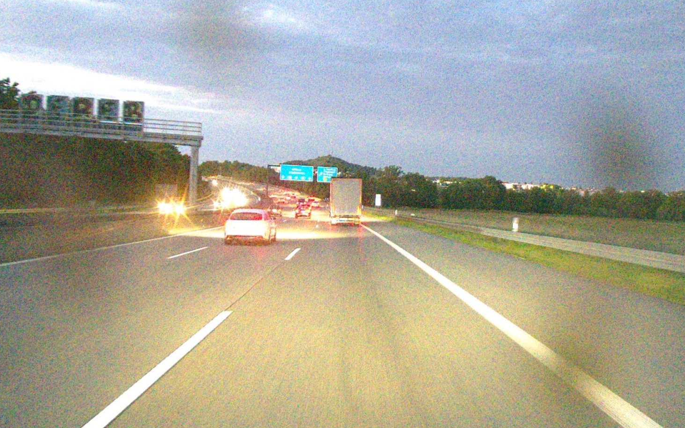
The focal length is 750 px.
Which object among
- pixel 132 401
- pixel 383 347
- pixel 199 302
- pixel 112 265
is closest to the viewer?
pixel 132 401

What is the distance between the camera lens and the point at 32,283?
1503 centimetres

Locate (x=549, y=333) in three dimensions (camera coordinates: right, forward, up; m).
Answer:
(2.58, 9.31, -1.42)

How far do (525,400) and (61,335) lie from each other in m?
5.62

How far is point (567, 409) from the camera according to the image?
5.74 m

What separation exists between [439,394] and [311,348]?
2.32 meters

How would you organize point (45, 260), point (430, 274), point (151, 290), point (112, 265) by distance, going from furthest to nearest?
point (45, 260)
point (112, 265)
point (430, 274)
point (151, 290)

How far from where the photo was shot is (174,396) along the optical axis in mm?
6222

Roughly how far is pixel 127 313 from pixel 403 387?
5733 millimetres

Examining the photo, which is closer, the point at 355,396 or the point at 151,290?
the point at 355,396

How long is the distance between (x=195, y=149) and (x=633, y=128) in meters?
45.9

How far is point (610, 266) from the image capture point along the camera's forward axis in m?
17.4

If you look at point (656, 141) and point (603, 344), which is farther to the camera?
point (656, 141)

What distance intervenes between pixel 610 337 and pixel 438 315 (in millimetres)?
2682

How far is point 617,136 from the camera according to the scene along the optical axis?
15.4 m

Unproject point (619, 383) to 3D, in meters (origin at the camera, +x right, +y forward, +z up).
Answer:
(2.44, 6.57, -1.43)

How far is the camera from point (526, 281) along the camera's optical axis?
16.1 metres

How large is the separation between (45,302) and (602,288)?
1019 centimetres

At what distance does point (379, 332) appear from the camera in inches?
366

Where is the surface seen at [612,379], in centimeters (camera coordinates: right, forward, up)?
(244, 674, -143)

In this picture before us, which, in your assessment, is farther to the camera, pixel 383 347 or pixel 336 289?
pixel 336 289

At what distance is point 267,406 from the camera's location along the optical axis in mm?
5879

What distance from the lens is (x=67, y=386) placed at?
6.40 m
